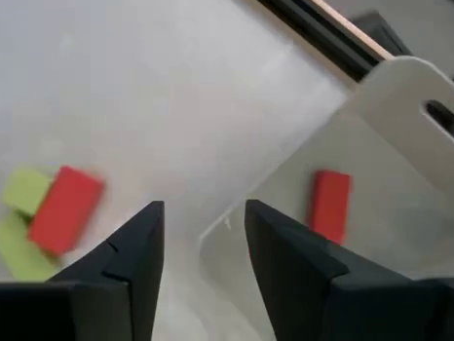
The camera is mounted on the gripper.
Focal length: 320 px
**Question:** Were the photo printed and hung upside down on a wall, which of the red block near (x=74, y=193) or the yellow-green block near (x=31, y=266) would be seen nearer the floor?
**Answer:** the red block

**Question:** Zoomed in at the top of this image and scrolling down, which of the yellow-green block near (x=31, y=266) or the red block near (x=74, y=193) comes into view first?
**Answer:** the red block

**Question:** Is a small leftward camera yaw a good way to centre the red block near (x=74, y=193)?
**Answer:** yes

